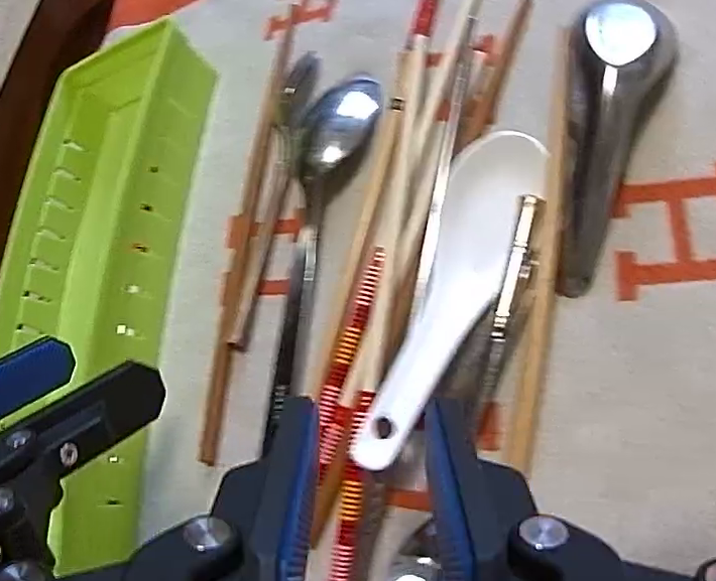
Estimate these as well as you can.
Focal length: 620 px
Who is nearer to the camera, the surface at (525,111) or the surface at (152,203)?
the surface at (525,111)
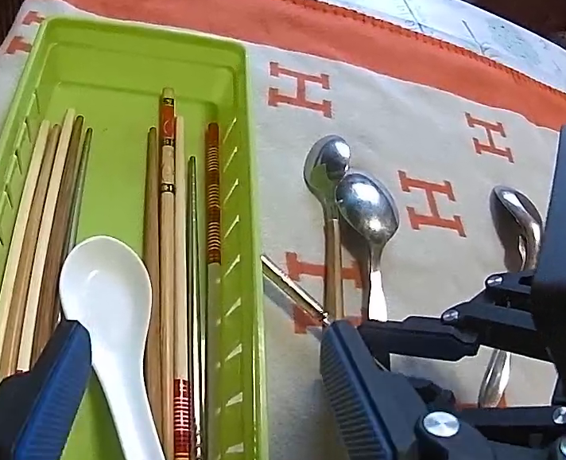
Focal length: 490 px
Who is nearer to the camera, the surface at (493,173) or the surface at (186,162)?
the surface at (186,162)
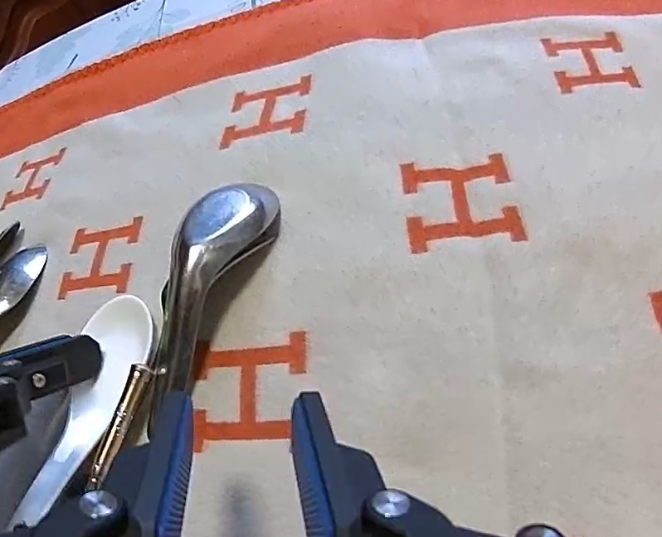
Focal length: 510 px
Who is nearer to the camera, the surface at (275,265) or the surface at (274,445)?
the surface at (274,445)
